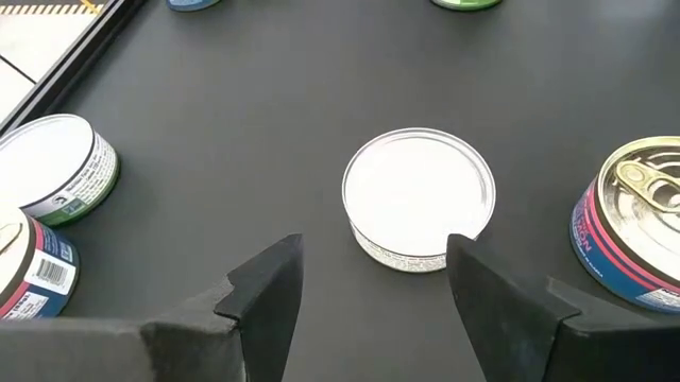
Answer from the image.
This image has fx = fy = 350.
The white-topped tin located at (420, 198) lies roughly 9.1 cm from the fingertips.
